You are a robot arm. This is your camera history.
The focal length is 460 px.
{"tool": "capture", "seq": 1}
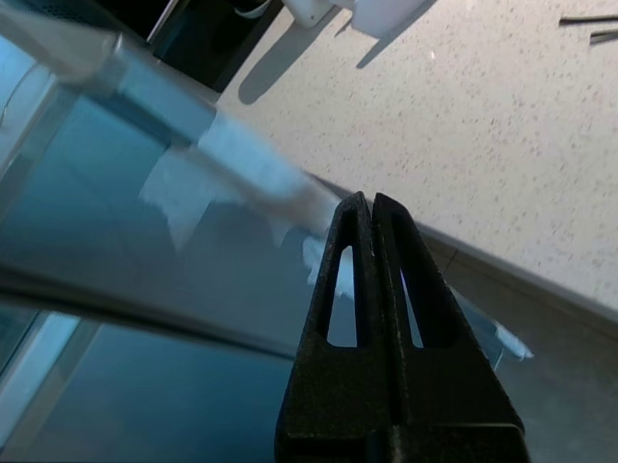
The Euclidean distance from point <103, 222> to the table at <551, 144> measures 35.3 centimeters.
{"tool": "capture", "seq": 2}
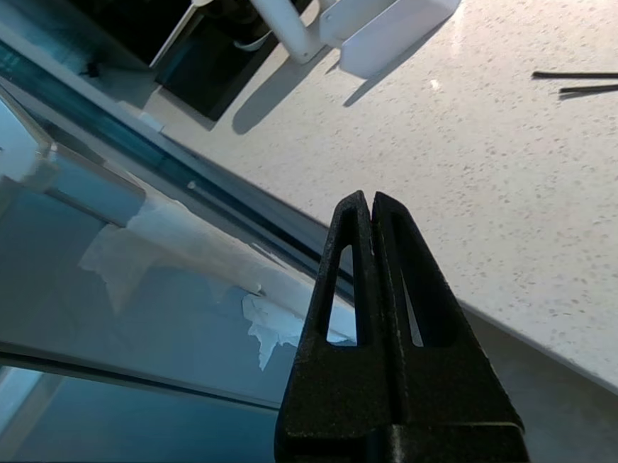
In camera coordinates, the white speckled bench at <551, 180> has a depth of 36.3 centimeters.
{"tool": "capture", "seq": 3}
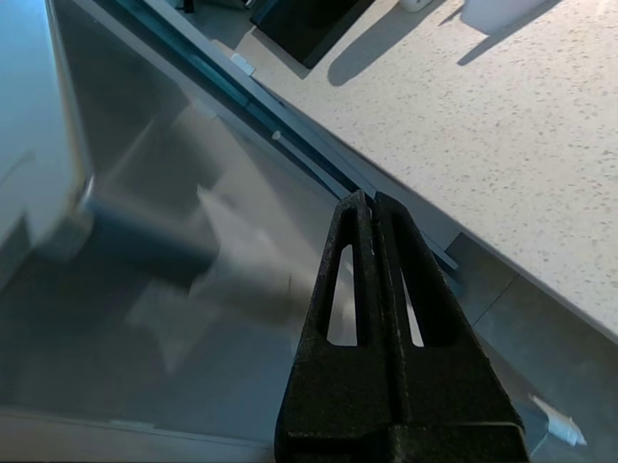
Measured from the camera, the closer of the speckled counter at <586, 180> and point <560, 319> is the speckled counter at <586, 180>.
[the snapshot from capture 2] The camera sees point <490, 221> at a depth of 38.2 centimeters.
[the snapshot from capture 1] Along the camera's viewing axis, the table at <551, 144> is 35.9 centimeters out.
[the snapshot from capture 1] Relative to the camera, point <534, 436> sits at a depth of 101.9 centimeters.
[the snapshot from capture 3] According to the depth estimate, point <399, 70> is 56.5 centimeters from the camera.
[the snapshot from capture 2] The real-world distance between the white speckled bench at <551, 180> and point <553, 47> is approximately 15.0 centimeters.
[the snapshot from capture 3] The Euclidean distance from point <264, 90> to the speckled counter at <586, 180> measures 56.9 centimeters.
